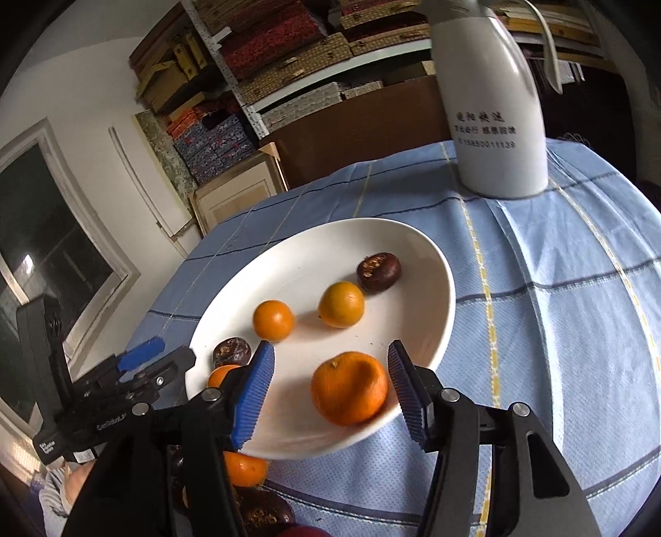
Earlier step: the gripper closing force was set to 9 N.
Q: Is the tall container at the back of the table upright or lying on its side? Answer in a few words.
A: Standing upright
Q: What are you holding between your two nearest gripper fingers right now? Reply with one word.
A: Nothing
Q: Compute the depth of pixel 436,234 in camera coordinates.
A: Roughly 26.5cm
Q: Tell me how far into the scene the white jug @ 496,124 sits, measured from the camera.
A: Roughly 20.0cm
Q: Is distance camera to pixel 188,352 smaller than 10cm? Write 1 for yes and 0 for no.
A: 0
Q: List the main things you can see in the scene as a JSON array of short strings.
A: ["white plate", "orange fruits", "dark brown fruits", "white jug", "blue tablecloth", "shelf", "window", "gripper"]
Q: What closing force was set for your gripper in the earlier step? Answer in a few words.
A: 9 N
